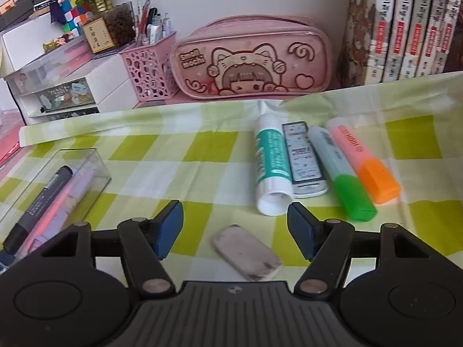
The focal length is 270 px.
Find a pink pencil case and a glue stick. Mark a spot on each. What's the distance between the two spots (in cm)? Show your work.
Pink pencil case: at (241, 55), depth ~ 33.7 cm
Glue stick: at (273, 168), depth ~ 21.1 cm
Gap in the image plane ~ 13.8 cm
Depth gap = 33.7 - 21.1 = 12.6 cm
Straight-line distance = sqrt(gap in the image plane**2 + depth gap**2) = sqrt(13.8**2 + 12.6**2) = 18.7 cm
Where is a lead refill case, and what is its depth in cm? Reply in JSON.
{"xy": [74, 200], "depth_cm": 25.4}
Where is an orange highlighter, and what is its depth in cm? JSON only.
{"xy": [377, 179], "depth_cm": 19.4}
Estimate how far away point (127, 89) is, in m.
0.425
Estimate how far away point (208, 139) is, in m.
0.315
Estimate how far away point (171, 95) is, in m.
0.437
